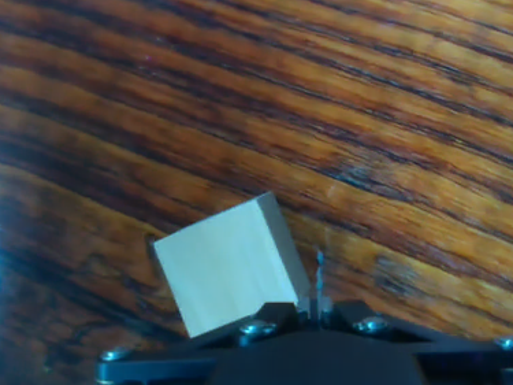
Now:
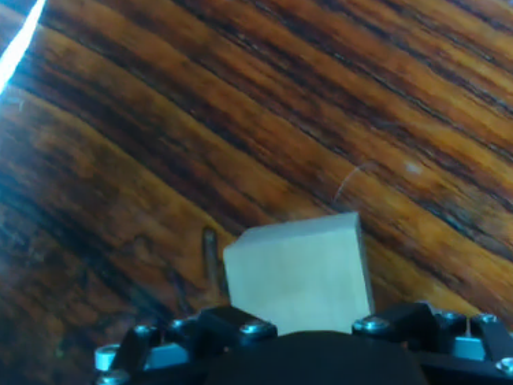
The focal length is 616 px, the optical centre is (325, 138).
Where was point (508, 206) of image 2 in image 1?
[392, 156]
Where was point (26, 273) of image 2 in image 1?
[4, 308]
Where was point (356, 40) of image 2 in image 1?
[236, 48]
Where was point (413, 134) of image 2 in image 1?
[301, 116]
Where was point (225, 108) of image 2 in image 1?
[140, 131]
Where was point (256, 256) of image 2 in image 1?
[181, 244]
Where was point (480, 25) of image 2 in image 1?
[335, 13]
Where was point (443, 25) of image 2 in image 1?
[305, 19]
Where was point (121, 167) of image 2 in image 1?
[63, 201]
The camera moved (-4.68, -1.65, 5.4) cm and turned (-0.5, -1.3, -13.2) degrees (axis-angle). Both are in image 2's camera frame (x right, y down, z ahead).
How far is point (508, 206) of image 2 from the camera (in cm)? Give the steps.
Match in image 1: (392, 156)
Lens distortion: small
Corrected for the turn = (392, 156) rotated by (0.5, 1.3, 13.2) degrees = (401, 167)
Parallax in x = 401 - 508 = -107 px
Pixels from centre = 401 - 325 = 76 px
Depth = (focal length * move right - pixels from centre * move ahead) / parallax = (616 * (-4.68) - 76 * 5.4) / (-107) = (-2882.88 - 410.4) / (-107) = -3293.28 / (-107) = 30.8 cm
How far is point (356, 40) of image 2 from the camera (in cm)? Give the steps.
Match in image 1: (236, 48)
Lens distortion: small
Corrected for the turn = (236, 48) rotated by (0.5, 1.3, 13.2) degrees = (273, 26)
Parallax in x = 273 - 356 = -83 px
Pixels from centre = 273 - 325 = -52 px
Depth = (focal length * move right - pixels from centre * move ahead) / parallax = (616 * (-4.68) - (-52) * 5.4) / (-83) = (-2882.88 - (-280.8)) / (-83) = -2602.08 / (-83) = 31.4 cm
